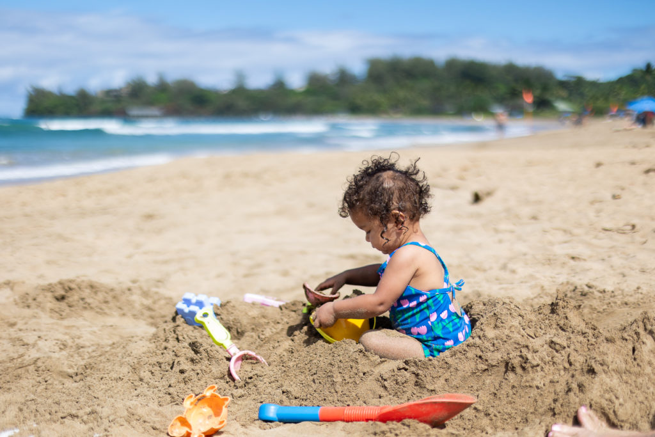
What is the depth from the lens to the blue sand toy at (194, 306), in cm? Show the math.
Opposite edges: (216, 297), (190, 325)
True size across the view ≈ 22.1 cm
Size in pixels = √((216 − 190)² + (325 − 297)²) = 38 px
Focal length ≈ 500 px
Distance = focal length × true size ÷ size in pixels = 500 × 22.1 ÷ 38 = 290.8 cm
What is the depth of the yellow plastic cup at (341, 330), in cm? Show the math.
Opposite edges: (315, 328), (371, 327)
True size across the view ≈ 27.6 cm
Size in pixels = √((371 − 315)² + (328 − 327)²) = 56 px
Distance = focal length × true size ÷ size in pixels = 500 × 27.6 ÷ 56 = 246.4 cm
